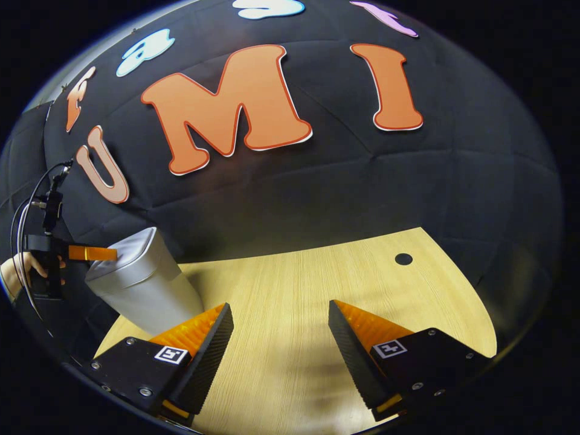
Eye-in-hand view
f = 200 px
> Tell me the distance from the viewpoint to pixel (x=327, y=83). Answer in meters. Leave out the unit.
0.329
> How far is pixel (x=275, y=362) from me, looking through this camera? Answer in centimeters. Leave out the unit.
31.5
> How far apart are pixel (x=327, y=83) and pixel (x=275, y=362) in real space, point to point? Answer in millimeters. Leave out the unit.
710
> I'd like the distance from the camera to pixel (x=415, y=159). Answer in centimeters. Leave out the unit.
44.7
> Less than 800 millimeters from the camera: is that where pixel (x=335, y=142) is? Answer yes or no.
Yes
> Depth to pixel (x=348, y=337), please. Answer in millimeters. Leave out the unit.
90
